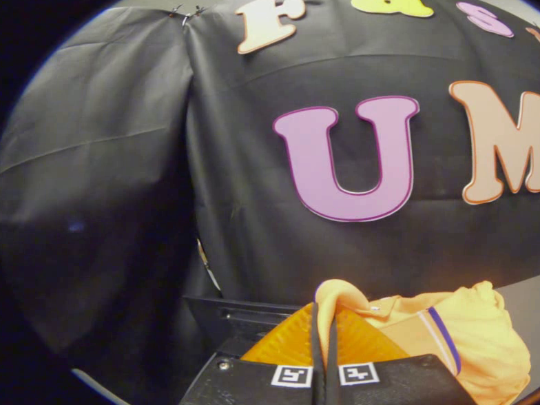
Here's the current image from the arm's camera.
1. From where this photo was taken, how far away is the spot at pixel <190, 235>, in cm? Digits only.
56.3
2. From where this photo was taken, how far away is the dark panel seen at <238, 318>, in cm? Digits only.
31.9
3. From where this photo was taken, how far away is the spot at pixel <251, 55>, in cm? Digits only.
44.8
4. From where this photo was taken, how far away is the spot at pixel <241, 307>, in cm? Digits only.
31.4
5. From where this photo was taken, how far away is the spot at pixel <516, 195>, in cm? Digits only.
26.6
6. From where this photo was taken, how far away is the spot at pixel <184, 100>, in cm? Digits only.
47.9
